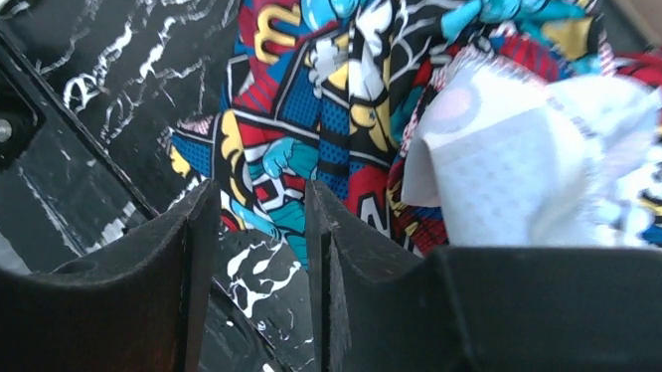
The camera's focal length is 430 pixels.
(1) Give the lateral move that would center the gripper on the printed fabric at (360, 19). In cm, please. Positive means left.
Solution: -5.4
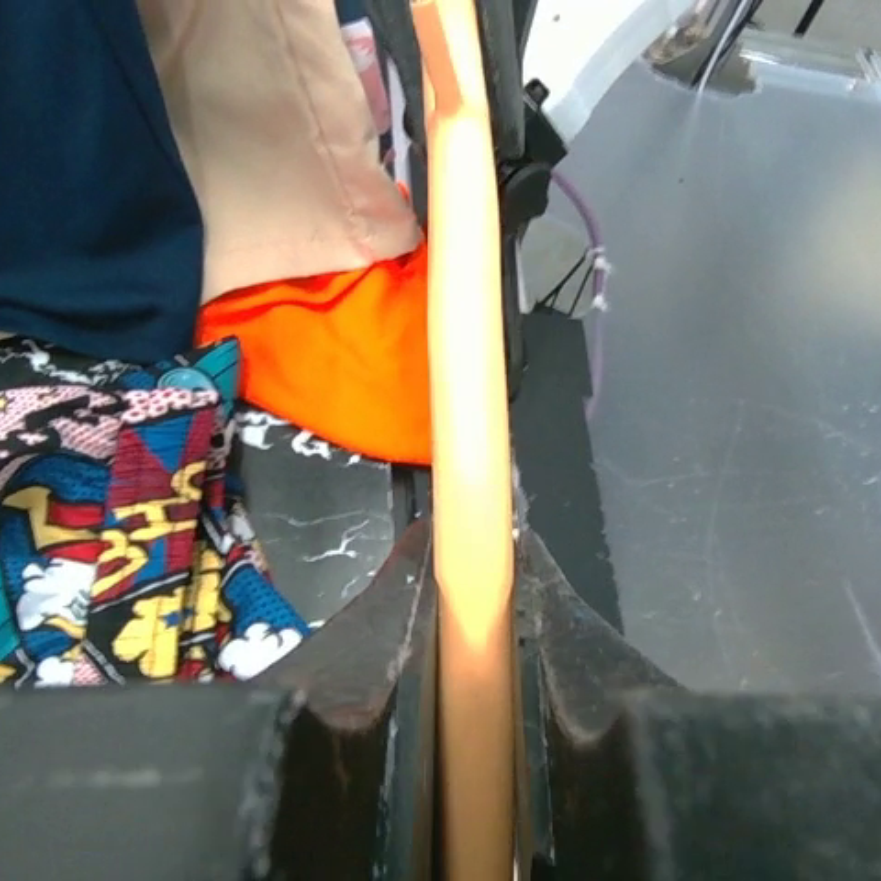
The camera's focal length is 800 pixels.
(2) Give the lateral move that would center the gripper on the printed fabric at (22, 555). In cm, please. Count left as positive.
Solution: +20.6
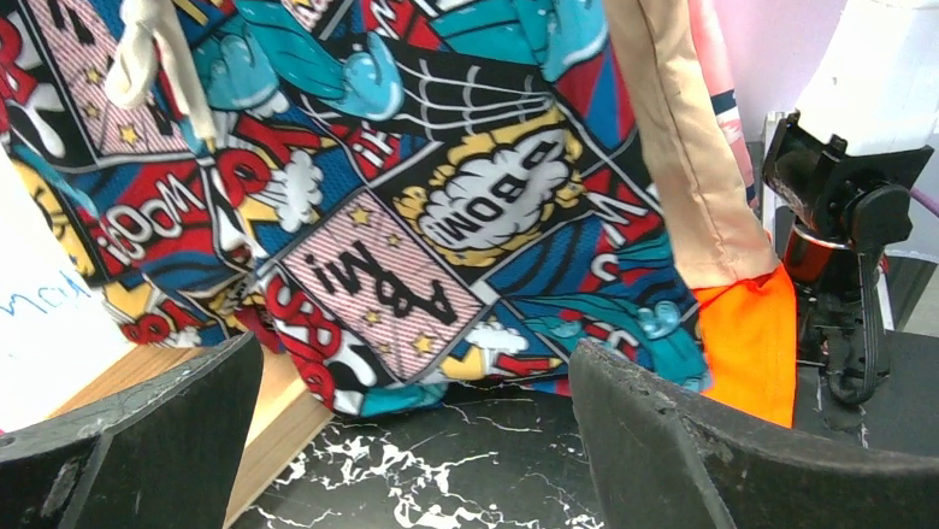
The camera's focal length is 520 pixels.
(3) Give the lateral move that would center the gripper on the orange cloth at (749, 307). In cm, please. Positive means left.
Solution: -27.8
